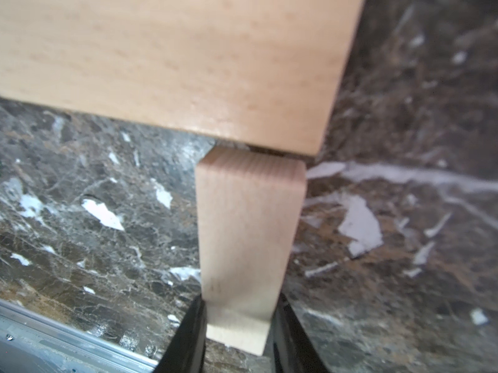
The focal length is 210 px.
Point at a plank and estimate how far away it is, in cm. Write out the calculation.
Position in the image: (244, 253)
Opposite edges: (199, 242), (287, 259)
Size in pixels = √((287 − 199)² + (259 − 242)²) = 90 px
True size ≈ 2.8 cm
Distance = focal length × true size / size in pixels = 210 × 2.8 / 90 = 6.5 cm
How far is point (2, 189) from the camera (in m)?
0.112
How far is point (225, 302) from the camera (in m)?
0.082
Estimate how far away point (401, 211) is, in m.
0.062
